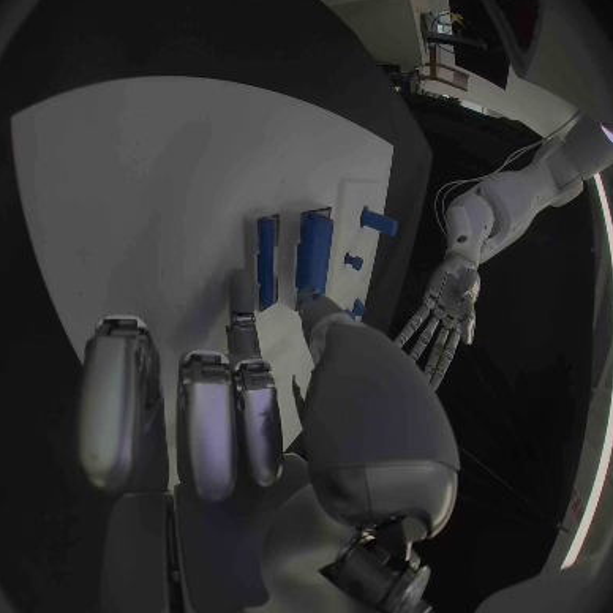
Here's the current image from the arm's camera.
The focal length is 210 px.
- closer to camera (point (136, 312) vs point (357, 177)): Point (136, 312)
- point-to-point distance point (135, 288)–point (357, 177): 23.0 centimeters
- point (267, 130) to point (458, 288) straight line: 35.9 centimeters
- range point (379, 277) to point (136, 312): 42.2 centimeters
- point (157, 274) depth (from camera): 9.5 centimeters
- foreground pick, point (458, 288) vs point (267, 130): Point (267, 130)
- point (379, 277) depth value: 43.1 centimeters
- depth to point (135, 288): 8.7 centimeters
